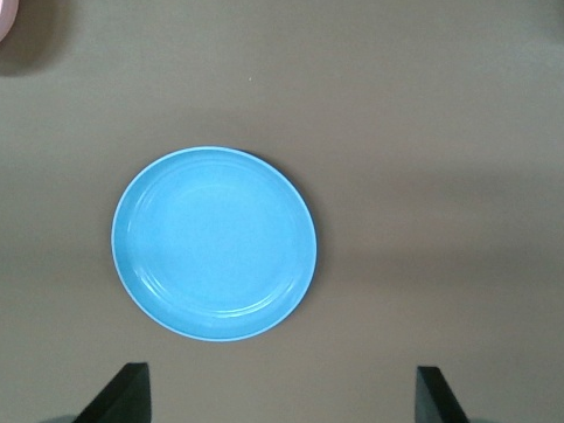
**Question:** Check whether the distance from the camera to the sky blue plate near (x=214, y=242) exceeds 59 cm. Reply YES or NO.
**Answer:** NO

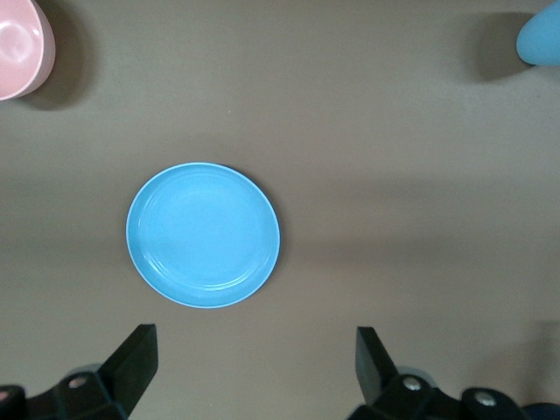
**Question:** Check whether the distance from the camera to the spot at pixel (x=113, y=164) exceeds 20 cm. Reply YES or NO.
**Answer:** YES

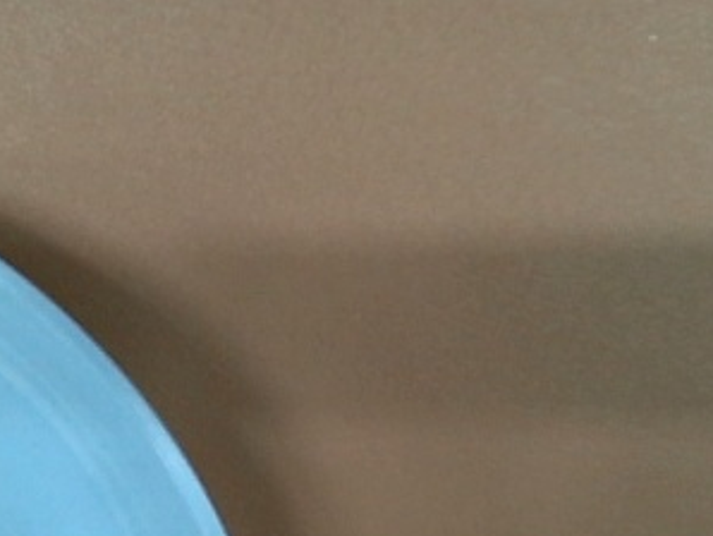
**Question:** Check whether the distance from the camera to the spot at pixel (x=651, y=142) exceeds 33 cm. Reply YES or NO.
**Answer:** NO

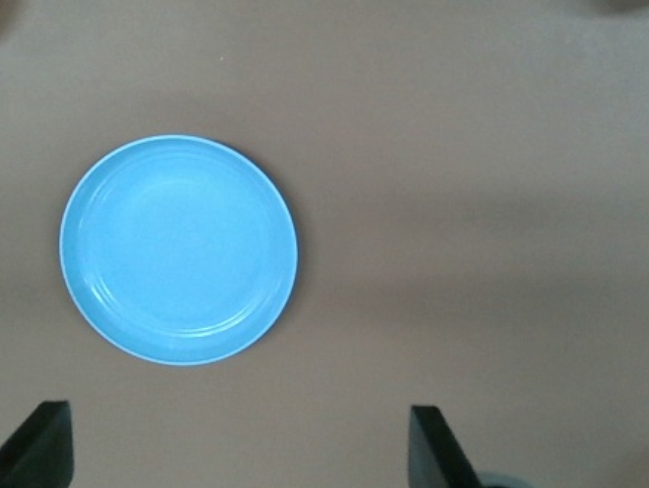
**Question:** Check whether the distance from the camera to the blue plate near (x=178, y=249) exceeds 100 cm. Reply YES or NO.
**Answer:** NO

